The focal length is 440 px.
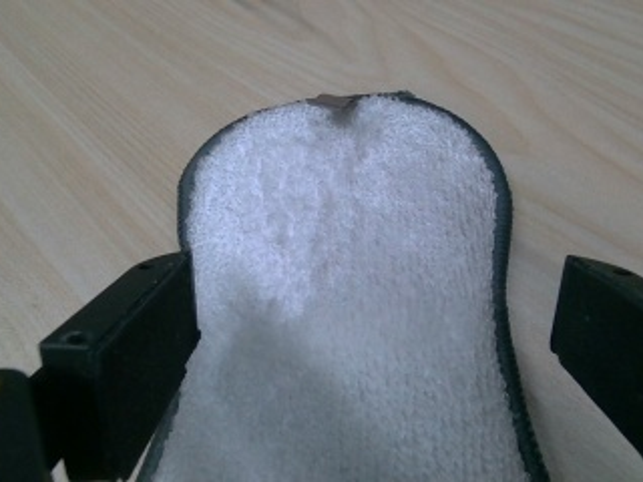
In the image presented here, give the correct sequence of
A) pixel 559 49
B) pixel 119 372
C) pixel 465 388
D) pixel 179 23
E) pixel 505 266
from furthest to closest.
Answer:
pixel 179 23 > pixel 559 49 > pixel 505 266 > pixel 465 388 > pixel 119 372

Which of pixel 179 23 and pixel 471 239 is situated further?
pixel 179 23

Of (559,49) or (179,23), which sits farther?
(179,23)

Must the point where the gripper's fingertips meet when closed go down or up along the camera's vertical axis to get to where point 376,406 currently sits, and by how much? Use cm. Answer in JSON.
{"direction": "down", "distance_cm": 2.9}

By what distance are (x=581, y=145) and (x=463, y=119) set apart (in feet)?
0.128

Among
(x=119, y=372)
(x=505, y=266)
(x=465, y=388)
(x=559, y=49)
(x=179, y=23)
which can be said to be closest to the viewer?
(x=119, y=372)

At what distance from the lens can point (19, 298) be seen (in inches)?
5.52

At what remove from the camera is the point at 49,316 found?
0.137 m

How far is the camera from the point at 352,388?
9.4cm

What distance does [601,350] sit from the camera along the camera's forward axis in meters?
0.076

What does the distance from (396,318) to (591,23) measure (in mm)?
145

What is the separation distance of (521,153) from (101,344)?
0.437 ft

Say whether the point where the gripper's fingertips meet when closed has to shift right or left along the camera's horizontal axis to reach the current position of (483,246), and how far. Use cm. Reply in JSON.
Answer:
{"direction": "right", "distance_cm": 3.5}

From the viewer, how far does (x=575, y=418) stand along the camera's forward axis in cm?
10.8

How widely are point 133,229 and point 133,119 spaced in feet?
0.159

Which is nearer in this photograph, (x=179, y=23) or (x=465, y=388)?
(x=465, y=388)

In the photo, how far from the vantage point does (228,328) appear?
0.103 m

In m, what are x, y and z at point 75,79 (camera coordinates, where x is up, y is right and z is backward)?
(0.066, -0.101, -0.180)

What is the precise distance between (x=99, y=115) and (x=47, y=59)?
0.150ft

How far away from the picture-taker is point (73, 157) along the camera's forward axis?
16.3 cm

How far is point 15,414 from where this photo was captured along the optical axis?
0.169 feet

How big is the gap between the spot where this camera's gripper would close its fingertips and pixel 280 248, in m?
0.022

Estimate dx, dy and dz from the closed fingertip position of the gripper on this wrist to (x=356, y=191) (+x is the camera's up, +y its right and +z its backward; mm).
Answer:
(21, -1, -18)

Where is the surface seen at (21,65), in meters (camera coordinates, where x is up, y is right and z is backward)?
(0.075, -0.128, -0.188)

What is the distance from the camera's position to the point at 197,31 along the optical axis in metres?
0.184

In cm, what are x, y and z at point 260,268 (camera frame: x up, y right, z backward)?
(-0.7, -1.5, -11.0)

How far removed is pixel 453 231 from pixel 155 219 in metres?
0.096
